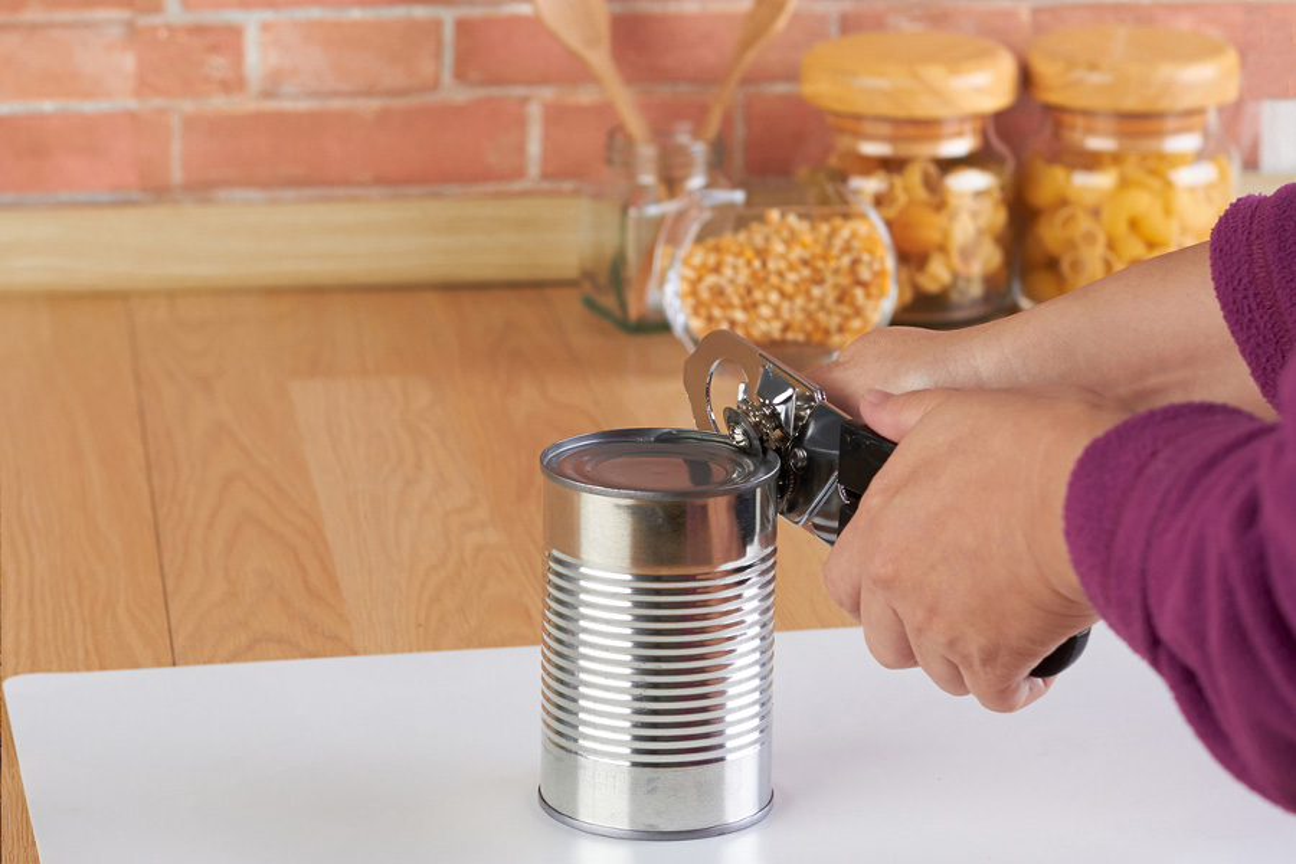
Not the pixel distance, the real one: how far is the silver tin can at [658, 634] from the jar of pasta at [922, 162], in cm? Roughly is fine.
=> 67 centimeters
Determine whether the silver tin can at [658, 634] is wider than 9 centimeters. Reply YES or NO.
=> NO
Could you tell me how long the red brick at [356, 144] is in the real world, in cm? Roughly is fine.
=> 20 centimeters
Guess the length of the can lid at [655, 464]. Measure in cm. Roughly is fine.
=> 7 centimeters
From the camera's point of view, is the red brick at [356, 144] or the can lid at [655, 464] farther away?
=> the red brick
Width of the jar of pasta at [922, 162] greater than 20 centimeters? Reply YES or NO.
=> NO
